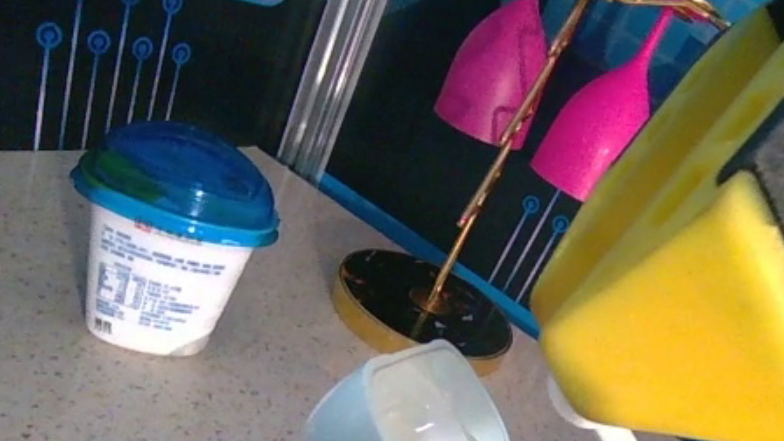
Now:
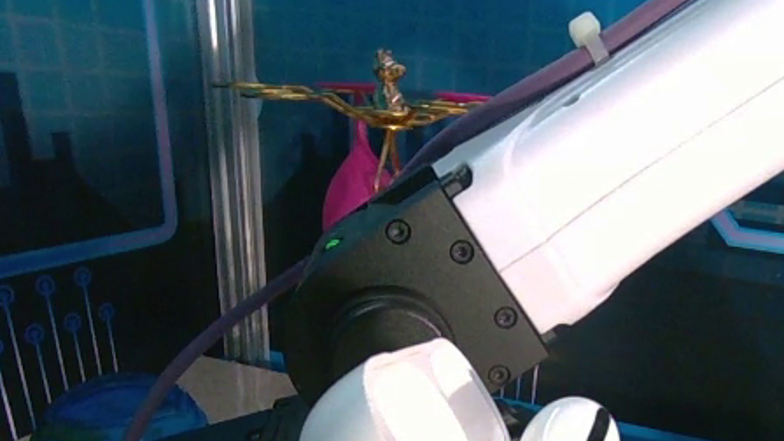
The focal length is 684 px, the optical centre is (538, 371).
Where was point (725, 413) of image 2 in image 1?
hidden
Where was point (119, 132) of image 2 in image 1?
out of view
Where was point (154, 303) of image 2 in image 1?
[232, 68]
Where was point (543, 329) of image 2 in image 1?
moved
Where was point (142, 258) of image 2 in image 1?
[240, 12]
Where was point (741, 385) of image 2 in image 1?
out of view
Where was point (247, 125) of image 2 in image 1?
out of view
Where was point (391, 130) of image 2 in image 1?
out of view
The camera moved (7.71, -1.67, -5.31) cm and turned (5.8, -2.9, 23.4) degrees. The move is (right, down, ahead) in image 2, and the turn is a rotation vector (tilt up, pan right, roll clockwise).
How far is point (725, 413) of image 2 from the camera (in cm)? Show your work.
Same point in image 1: hidden, so can't triangulate
Estimated depth ≈ 71.0 cm
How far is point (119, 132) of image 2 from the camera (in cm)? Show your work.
Same point in image 1: out of view, so can't triangulate
Estimated depth ≈ 62.7 cm
